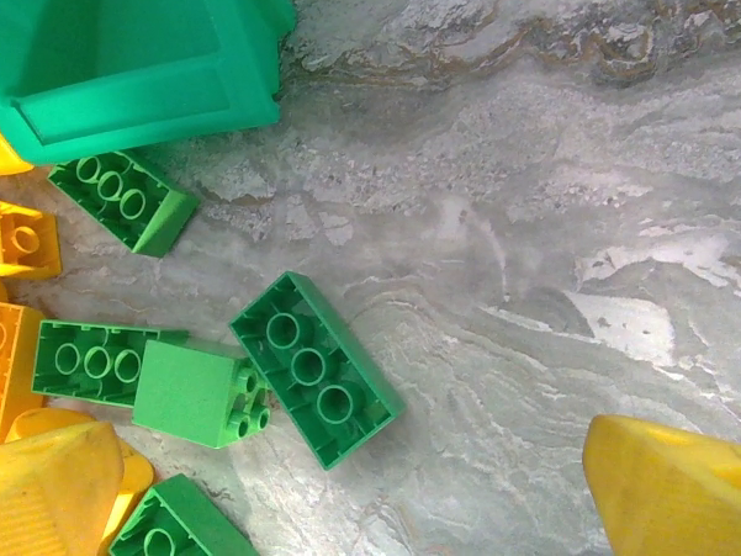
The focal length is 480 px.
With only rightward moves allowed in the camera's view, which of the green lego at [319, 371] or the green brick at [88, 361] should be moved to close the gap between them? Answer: the green brick
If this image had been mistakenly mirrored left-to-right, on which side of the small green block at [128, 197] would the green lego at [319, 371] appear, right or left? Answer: left
